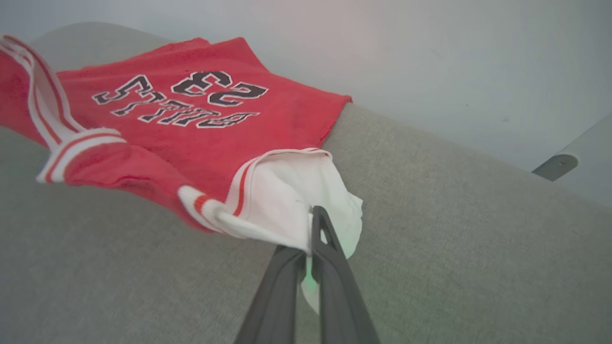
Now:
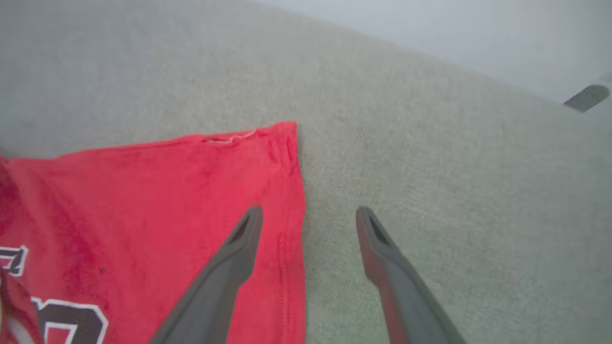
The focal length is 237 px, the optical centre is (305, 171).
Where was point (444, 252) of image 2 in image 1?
[377, 309]
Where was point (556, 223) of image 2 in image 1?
[486, 282]
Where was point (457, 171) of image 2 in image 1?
[391, 230]
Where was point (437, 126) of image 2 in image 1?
[375, 190]
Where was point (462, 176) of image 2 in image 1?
[396, 235]
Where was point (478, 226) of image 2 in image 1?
[411, 283]
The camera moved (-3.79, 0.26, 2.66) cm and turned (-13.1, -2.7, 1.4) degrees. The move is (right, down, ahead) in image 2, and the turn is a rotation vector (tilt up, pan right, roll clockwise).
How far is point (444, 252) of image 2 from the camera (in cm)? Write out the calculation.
Same point in image 1: (377, 309)
Lens distortion: small
Corrected for the turn = (377, 309) rotated by (13.1, 2.7, -1.4) degrees = (384, 244)
Disparity in x = 384 - 444 = -60 px
Pixels from centre = 384 - 305 = 79 px
Depth = (focal length * move right - pixels from centre * move ahead) / disparity = (237 * (-3.79) - 79 * 2.66) / (-60) = (-898.23 - 210.14) / (-60) = -1108.37 / (-60) = 18.5 cm
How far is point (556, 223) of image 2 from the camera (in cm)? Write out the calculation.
Same point in image 1: (486, 282)
Lens distortion: too large to triangulate
Depth ~ 19.7 cm
